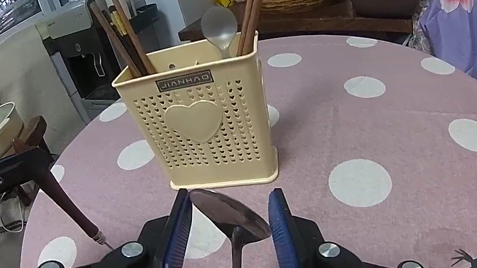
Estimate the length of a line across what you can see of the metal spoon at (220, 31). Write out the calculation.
True span ≈ 3.5 cm
Opposite edges: (200, 26), (234, 35)
Apparent span = √((234 - 200)² + (35 - 26)²) = 35 px
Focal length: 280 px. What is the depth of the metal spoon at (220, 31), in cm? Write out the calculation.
Distance = focal length × true span / apparent span = 280 × 3.5 / 35 = 28.0 cm
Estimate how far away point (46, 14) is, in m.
0.97
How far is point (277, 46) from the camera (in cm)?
64.0
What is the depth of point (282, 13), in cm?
84.8
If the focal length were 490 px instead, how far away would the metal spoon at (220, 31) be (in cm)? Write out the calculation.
Distance = focal length × true span / apparent span = 490 × 3.5 / 35 = 49.0 cm
